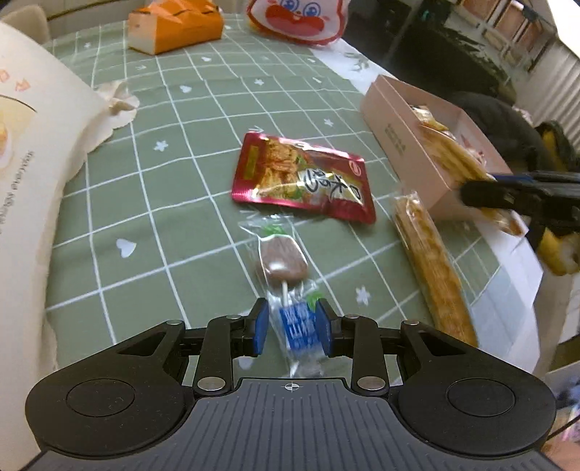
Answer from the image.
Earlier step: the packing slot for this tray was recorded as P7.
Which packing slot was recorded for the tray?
The recorded packing slot was P7.
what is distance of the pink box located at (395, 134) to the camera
29.4 centimeters
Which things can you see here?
Two black grippers, a wrapped lollipop, a red packet, a long tan packet, a yellowish packet, an open box, a small orange package, a red bag with a face on it, and a green checked cloth.
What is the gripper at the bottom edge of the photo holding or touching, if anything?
Nothing clearly gripped; jaws open around a clear-wrapped item
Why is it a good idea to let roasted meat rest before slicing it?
Resting helps the meat keep its juices when it is cut.
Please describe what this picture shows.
Two black robot grippers work over a table with a green checked cloth, where several wrapped snacks lie near an open cardboard box.
